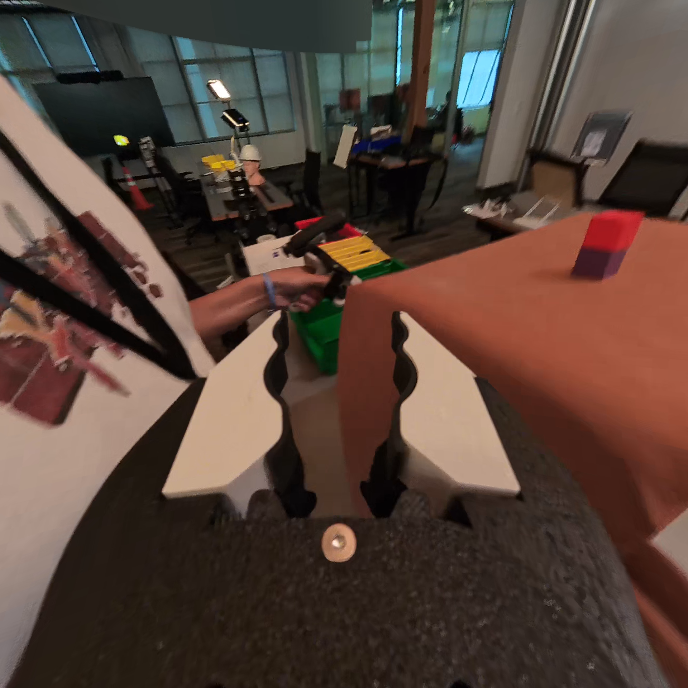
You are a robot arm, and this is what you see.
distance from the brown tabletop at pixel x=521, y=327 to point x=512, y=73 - 565 cm.
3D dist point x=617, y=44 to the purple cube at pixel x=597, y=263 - 546 cm.
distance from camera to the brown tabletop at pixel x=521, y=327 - 19 cm.
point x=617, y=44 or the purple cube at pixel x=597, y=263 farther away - Point x=617, y=44.
